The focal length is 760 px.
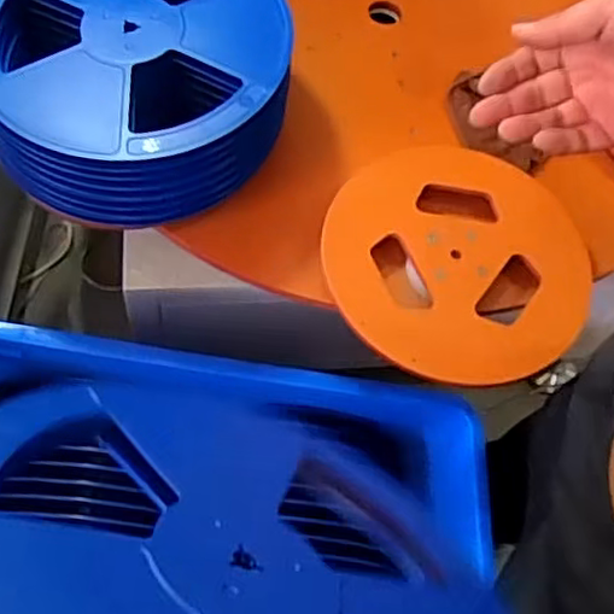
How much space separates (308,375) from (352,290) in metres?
0.12

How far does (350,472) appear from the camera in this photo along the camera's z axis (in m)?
0.54

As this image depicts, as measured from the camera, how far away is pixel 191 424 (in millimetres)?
524

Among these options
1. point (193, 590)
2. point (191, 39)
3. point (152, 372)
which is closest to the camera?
point (193, 590)

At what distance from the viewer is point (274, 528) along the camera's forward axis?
0.45 m

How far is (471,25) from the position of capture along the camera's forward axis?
1.03 metres

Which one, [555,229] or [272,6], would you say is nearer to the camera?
[272,6]

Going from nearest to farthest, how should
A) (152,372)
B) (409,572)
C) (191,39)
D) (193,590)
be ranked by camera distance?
1. (193,590)
2. (409,572)
3. (191,39)
4. (152,372)

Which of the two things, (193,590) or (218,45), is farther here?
(218,45)

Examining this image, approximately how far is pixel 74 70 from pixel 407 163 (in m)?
0.36

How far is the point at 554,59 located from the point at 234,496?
0.32 meters

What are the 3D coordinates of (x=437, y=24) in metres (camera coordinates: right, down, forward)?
(0.174, -0.377, 1.002)

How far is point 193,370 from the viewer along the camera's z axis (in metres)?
0.81

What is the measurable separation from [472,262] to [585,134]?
356 millimetres

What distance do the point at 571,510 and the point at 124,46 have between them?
1.849ft

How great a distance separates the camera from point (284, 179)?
2.897 ft

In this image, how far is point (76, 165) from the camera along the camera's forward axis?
68.1cm

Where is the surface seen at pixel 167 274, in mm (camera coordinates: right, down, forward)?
(-165, -38, 892)

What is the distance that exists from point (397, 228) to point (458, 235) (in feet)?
0.21

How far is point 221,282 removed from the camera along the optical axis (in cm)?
89.1

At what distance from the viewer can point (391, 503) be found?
0.53 metres

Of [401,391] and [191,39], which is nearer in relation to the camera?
[191,39]

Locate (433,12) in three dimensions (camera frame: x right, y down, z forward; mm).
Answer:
(172, -398, 1014)
